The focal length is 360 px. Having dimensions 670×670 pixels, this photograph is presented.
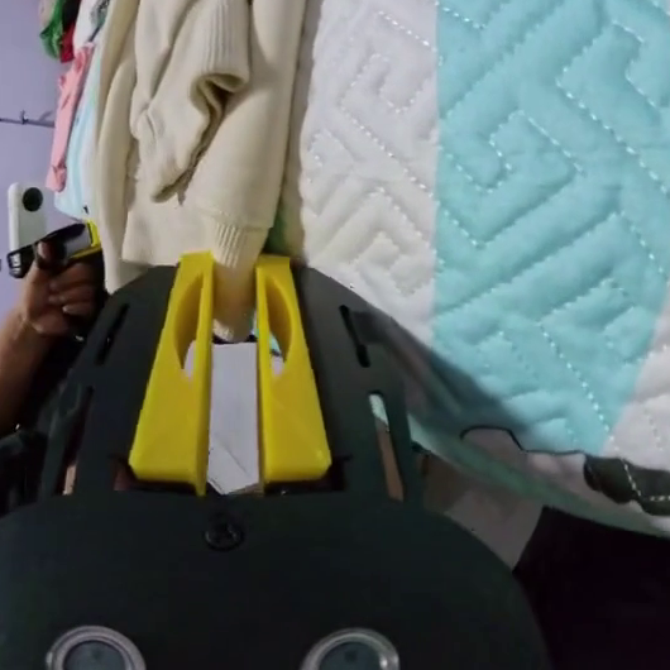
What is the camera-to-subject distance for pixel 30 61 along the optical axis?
1.378 meters

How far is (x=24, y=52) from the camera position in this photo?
131.3cm

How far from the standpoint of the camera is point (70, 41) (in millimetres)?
1358

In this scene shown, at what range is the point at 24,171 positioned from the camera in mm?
1719

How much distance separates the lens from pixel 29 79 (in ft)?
4.721

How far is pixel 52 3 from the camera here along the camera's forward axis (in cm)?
114.0
